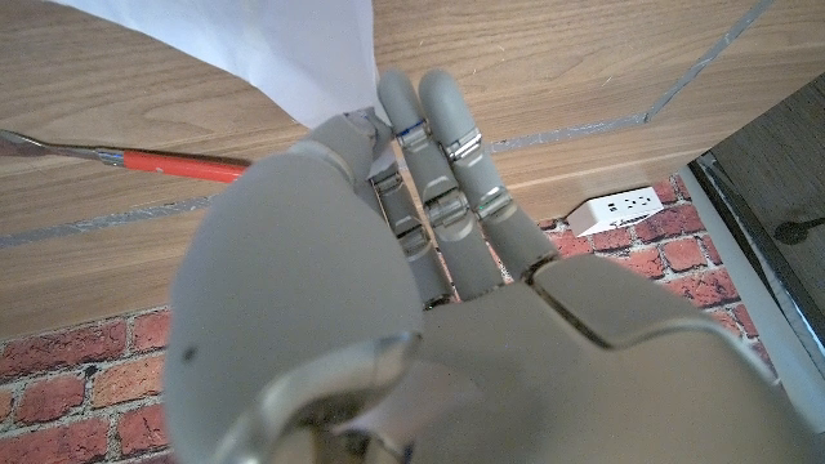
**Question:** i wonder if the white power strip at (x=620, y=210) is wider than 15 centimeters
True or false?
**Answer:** false

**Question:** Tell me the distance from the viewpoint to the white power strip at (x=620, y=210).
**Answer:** 53.8 centimeters

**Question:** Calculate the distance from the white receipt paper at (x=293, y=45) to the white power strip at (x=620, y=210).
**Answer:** 60.0 centimeters

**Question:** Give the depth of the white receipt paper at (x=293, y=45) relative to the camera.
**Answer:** 16.6 centimeters

